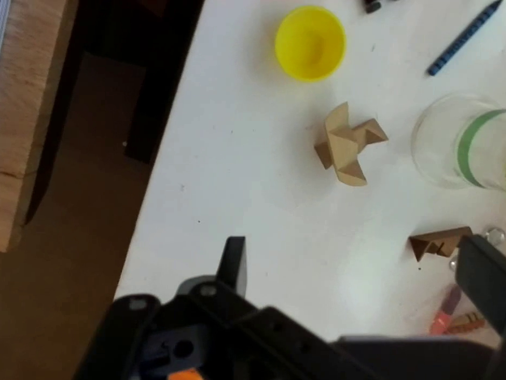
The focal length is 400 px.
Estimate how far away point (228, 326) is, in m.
0.095
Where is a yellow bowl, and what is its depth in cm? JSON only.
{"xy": [310, 43], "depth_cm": 34.9}
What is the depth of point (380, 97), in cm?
36.7
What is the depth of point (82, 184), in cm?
128.6
